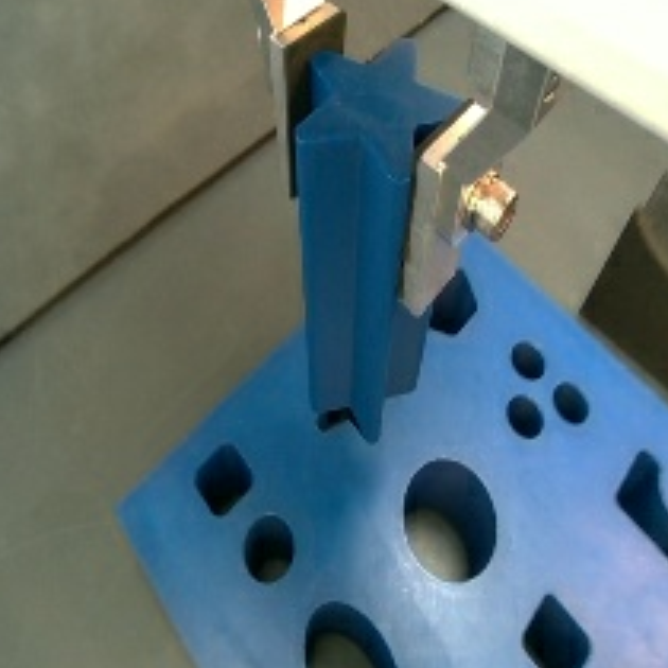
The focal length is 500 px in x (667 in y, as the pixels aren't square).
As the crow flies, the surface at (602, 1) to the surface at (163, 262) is 32.6cm.
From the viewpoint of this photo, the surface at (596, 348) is 27.2cm away.
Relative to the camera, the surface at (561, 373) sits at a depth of 26.4cm.
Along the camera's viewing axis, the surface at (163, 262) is 35.2cm out.
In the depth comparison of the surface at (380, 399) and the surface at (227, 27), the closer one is the surface at (380, 399).
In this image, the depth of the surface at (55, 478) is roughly 28.0cm.
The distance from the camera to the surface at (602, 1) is 6.7cm.
